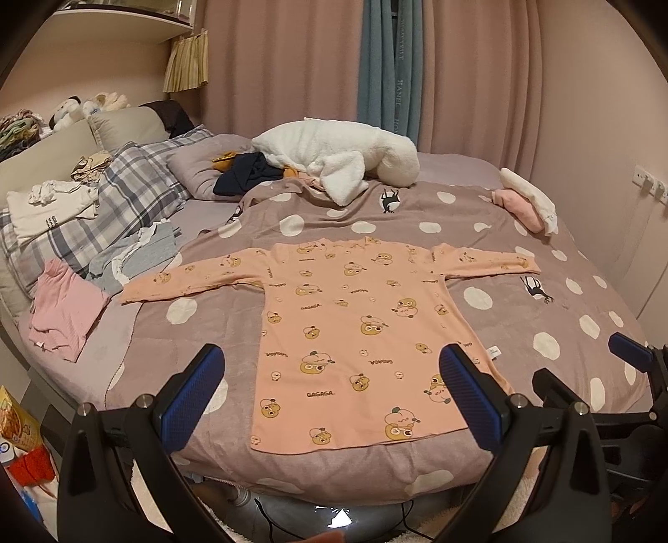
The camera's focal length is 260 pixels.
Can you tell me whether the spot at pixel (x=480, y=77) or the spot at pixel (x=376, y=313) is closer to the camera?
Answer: spot at pixel (x=376, y=313)
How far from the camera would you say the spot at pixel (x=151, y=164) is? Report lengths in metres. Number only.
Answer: 0.743
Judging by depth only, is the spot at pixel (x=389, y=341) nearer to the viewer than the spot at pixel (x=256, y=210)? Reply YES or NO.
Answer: YES
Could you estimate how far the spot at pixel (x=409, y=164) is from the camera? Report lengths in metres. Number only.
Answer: 0.738
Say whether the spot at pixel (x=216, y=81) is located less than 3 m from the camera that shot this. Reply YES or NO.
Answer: YES
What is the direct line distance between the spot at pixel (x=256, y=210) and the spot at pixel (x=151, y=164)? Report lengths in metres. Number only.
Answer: 0.555
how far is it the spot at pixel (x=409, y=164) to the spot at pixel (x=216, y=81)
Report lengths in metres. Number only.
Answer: 1.375
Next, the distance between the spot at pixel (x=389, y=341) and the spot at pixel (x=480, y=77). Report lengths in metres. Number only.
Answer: 1.657
